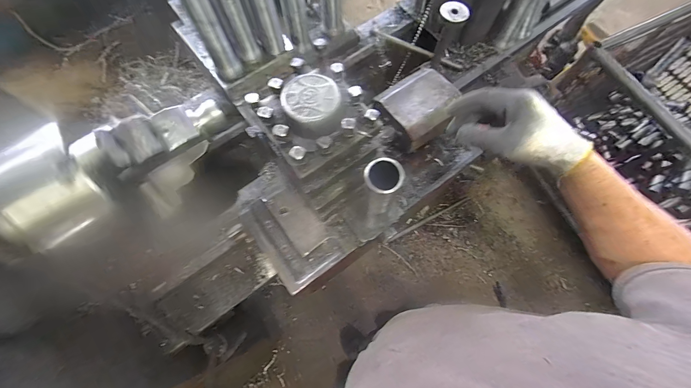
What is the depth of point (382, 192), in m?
0.46
